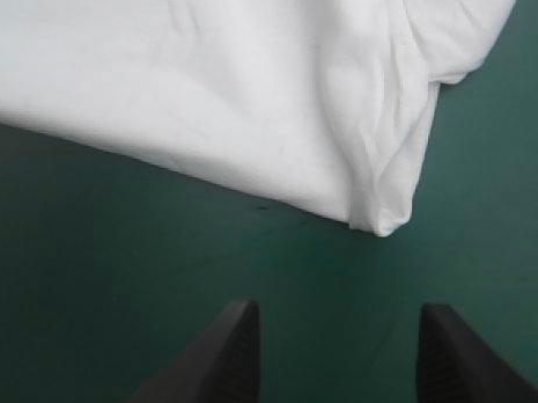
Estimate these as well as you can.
(1) How far left or right should I steer the arm to line up with the fabric at (277, 70)? Reply in plain English.
Solution: 1.0 in to the left to line up with the fabric at (277, 70).
(2) How much does the wrist need to advance for the fingertips to be even with the fabric at (277, 70)? Tell me briefly.
Solution: 5.7 in forward.
(3) Find the gripper-frame vertical offset from the pointing axis to the fabric at (277, 70). Answer in a sentence.
Solution: Offset is 1.4 in up.
